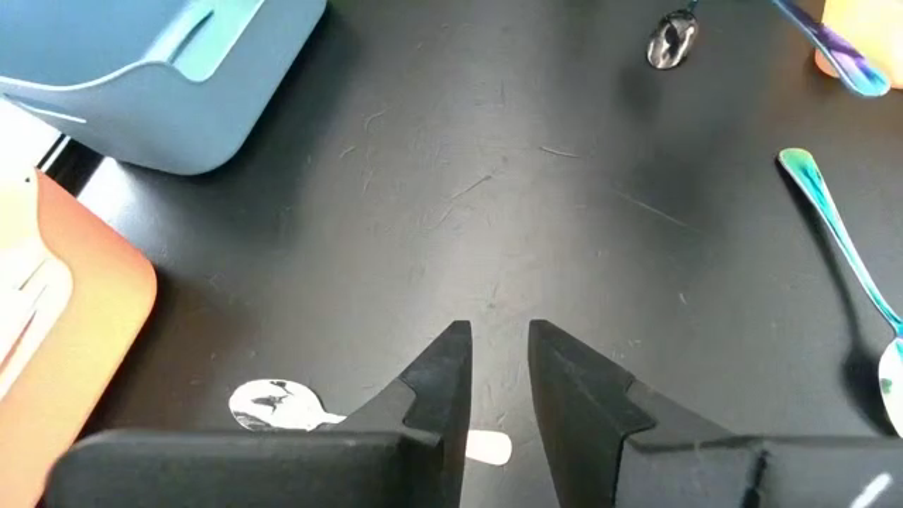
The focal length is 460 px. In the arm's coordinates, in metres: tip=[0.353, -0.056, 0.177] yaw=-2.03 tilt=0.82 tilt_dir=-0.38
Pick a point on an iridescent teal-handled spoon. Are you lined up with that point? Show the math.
Iridescent teal-handled spoon: pixel (797, 162)
Spot straight below the gripper: (503, 429)
Error right in the image ≈ 0.214 m
Error up in the image ≈ 0.169 m
Image right, in the arm's axes = (cos(yaw), sin(yaw)) = (cos(-2.03), sin(-2.03)) = (-0.443, -0.896)
Image up, in the arm's axes = (-sin(yaw), cos(yaw)) = (0.896, -0.443)
Move = error right × image right + error up × image up = 0.214 × (-0.443, -0.896) + 0.169 × (0.896, -0.443) = (0.057, -0.267) m
New position = tip + move = (0.353, -0.056) + (0.057, -0.267) = (0.410, -0.323) m
Length of the move = √(0.057² + (-0.267)²) = 0.273 m
Lined up (within 0.02 m)? 0.273 ≥ 0.02, so no
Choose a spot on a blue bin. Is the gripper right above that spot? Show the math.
Blue bin: pixel (148, 75)
Spot straight below the gripper: (503, 429)
Error right in the image ≈ -0.208 m
Error up in the image ≈ 0.196 m
Image right, in the arm's axes = (cos(yaw), sin(yaw)) = (cos(-2.03), sin(-2.03)) = (-0.443, -0.896)
Image up, in the arm's axes = (-sin(yaw), cos(yaw)) = (0.896, -0.443)
Move = error right × image right + error up × image up = -0.208 × (-0.443, -0.896) + 0.196 × (0.896, -0.443) = (0.268, 0.100) m
New position = tip + move = (0.353, -0.056) + (0.268, 0.100) = (0.621, 0.044) m
Length of the move = √(0.268² + 0.100²) = 0.286 m
Lined up (within 0.02 m)? 0.286 ≥ 0.02, so no
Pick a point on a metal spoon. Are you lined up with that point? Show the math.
Metal spoon: pixel (274, 404)
Spot straight below the gripper: (503, 429)
Error right in the image ≈ -0.139 m
Error up in the image ≈ 0.014 m
Image right, in the arm's axes = (cos(yaw), sin(yaw)) = (cos(-2.03), sin(-2.03)) = (-0.443, -0.896)
Image up, in the arm's axes = (-sin(yaw), cos(yaw)) = (0.896, -0.443)
Move = error right × image right + error up × image up = -0.139 × (-0.443, -0.896) + 0.014 × (0.896, -0.443) = (0.074, 0.118) m
New position = tip + move = (0.353, -0.056) + (0.074, 0.118) = (0.427, 0.062) m
Length of the move = √(0.074² + 0.118²) = 0.139 m
Lined up (within 0.02 m)? 0.139 ≥ 0.02, so no
